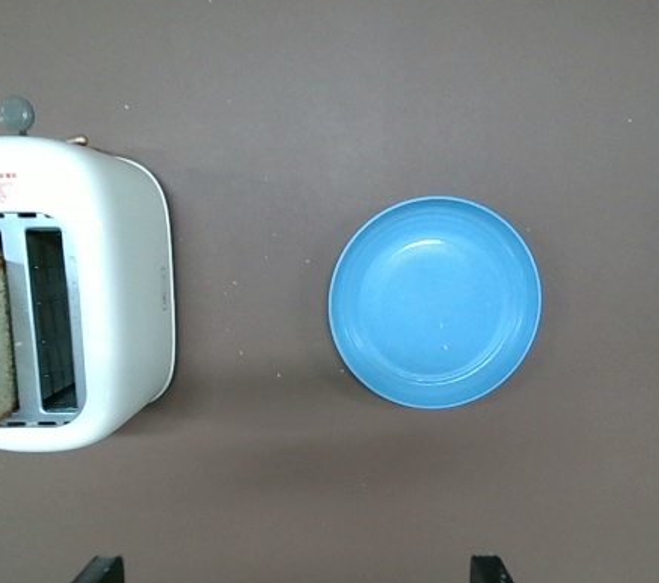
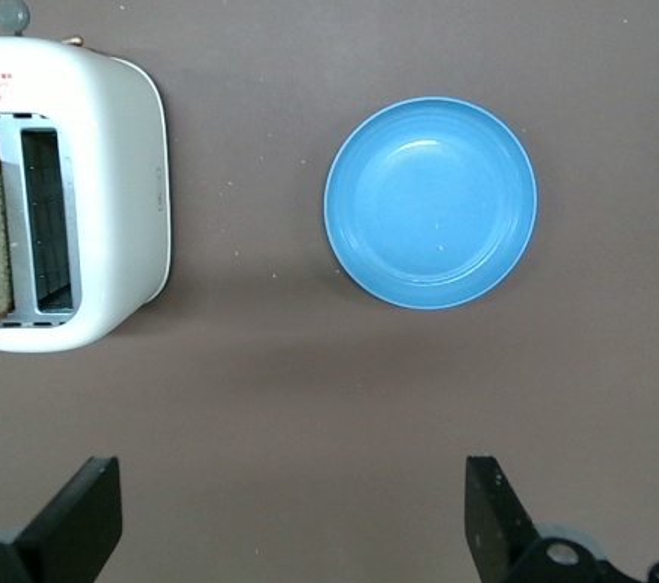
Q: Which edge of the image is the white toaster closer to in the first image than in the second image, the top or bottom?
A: bottom
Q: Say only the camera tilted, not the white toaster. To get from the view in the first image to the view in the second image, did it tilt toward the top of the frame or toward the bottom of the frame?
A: toward the bottom of the frame
